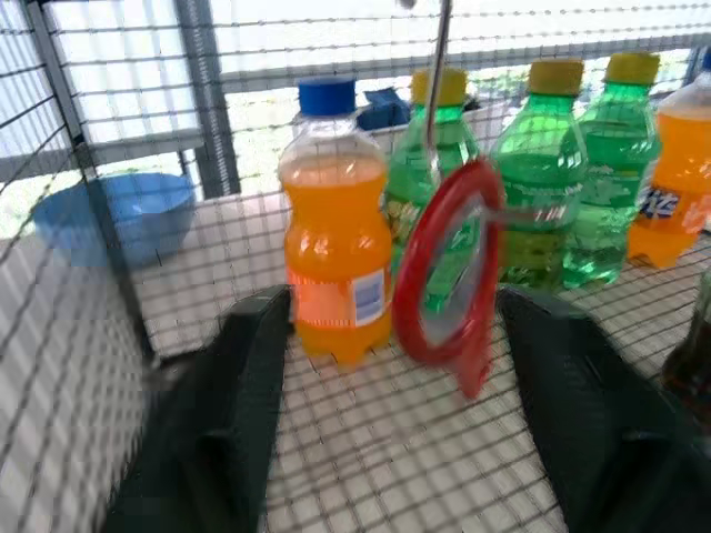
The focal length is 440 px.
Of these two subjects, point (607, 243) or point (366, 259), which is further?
point (607, 243)

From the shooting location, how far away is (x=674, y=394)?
0.802 ft

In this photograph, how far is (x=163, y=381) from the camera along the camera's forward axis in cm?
27.8

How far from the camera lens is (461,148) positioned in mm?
262

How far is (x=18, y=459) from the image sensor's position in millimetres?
227

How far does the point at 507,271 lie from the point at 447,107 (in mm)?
132

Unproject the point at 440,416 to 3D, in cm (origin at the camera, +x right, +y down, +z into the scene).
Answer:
(4.6, 8.6, 24.8)

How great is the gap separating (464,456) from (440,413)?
0.029 meters

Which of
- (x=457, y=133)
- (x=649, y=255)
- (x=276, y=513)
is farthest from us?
(x=649, y=255)

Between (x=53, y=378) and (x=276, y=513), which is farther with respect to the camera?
(x=53, y=378)

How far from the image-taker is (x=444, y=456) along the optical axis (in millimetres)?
226

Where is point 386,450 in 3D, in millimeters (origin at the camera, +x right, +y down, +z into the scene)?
(14, 98, 231)

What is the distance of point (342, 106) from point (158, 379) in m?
0.204

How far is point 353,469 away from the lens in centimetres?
22.2

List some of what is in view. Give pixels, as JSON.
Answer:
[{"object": "red bottle opener", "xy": [450, 267]}]

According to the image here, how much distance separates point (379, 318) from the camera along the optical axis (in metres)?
0.275

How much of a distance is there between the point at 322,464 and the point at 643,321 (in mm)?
250

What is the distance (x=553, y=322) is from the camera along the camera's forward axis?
3.17 inches
